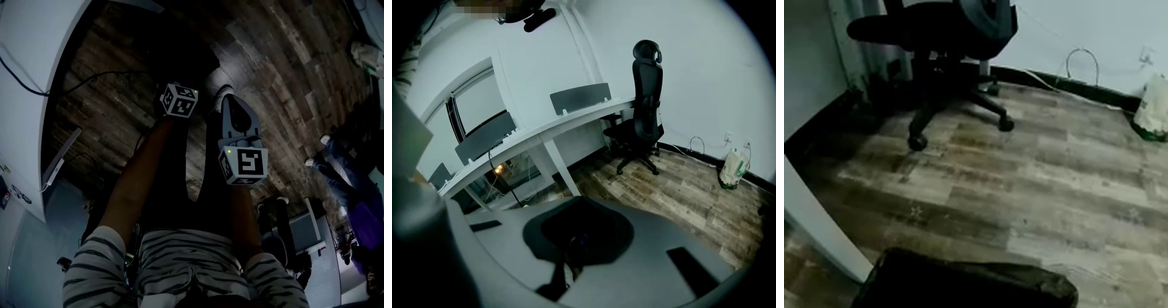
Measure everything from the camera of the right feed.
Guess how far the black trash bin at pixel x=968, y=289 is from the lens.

Around 26.8 centimeters.

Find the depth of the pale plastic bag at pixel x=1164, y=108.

Maybe 93.1 centimeters.

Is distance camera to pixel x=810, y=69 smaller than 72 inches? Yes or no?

Yes

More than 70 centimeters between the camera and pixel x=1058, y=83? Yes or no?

Yes

